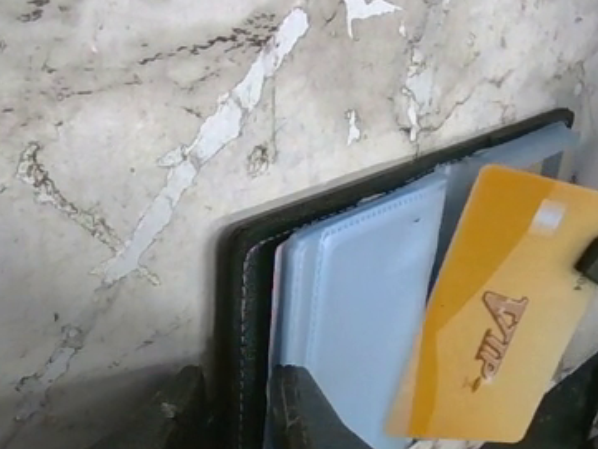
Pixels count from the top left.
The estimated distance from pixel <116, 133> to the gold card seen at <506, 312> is 136 millimeters.
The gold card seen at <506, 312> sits 210 millimeters from the camera.
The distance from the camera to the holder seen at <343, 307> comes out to 165 millimeters.
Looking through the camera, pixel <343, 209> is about 163 millimeters away.
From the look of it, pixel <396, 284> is 181 millimeters from the camera.
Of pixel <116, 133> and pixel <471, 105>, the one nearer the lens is pixel <116, 133>.
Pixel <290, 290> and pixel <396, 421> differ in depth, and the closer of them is pixel <290, 290>.
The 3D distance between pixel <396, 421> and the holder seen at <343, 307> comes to 58 millimeters.
